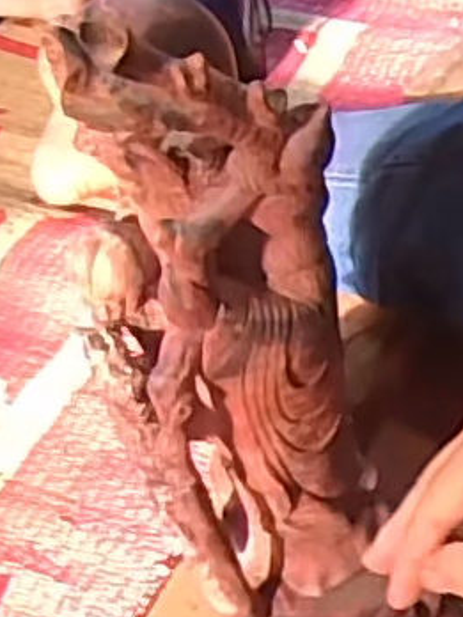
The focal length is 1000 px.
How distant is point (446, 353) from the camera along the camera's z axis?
0.608m

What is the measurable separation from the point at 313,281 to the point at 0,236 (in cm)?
48.4

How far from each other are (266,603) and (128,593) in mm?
136

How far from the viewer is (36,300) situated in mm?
760

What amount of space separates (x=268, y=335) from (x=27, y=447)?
373 millimetres

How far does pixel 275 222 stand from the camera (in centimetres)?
30.2

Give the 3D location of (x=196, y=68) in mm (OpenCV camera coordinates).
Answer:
(-9, -58, 237)

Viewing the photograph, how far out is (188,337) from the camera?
1.158 ft

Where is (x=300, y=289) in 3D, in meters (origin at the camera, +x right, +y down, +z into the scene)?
(0.024, -0.007, 0.354)

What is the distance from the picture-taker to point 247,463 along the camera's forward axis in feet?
1.402

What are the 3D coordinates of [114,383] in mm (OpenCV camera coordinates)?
(-43, 27, 389)

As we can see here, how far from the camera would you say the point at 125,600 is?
0.609m

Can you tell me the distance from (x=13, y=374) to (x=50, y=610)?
0.176m

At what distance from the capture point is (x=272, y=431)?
41.5 centimetres

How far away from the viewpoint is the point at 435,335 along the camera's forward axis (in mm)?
609

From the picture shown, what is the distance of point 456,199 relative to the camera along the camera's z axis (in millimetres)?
513
